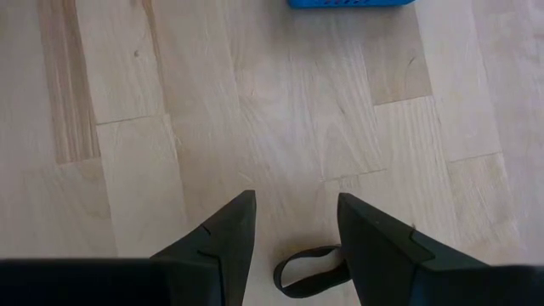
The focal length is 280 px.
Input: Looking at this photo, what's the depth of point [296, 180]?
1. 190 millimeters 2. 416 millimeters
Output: 1
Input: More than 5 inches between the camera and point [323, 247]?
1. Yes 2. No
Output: 1
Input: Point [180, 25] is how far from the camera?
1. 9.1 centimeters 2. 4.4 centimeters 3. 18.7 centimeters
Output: 3
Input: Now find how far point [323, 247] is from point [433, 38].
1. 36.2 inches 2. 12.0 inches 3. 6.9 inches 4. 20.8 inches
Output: 3
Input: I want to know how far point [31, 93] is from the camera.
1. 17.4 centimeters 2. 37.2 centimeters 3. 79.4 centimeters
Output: 1
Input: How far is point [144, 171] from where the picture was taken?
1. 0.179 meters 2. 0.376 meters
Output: 1
